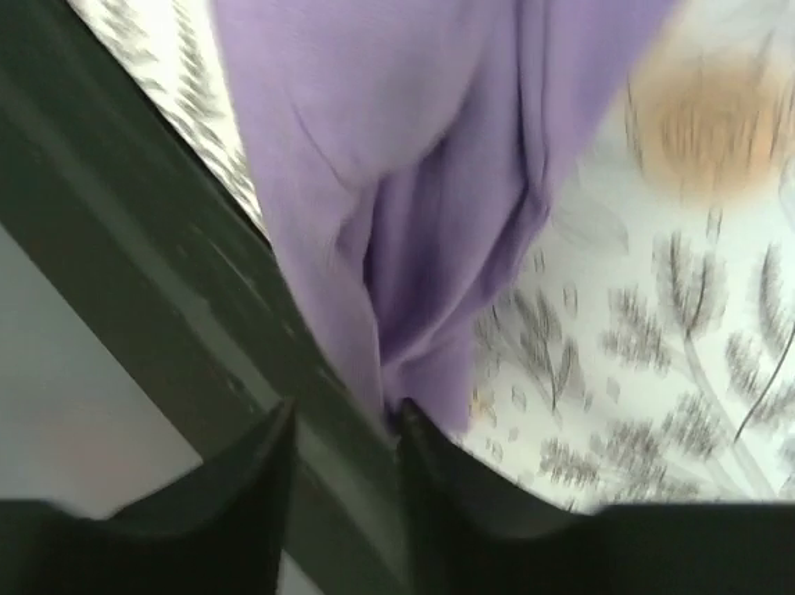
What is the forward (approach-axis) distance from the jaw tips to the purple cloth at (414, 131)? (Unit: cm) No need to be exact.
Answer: ~5 cm
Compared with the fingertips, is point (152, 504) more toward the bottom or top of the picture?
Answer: bottom
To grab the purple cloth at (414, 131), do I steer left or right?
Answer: right
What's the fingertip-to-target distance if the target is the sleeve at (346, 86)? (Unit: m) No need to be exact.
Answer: ~0.08 m
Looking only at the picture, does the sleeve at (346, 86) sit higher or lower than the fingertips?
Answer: higher
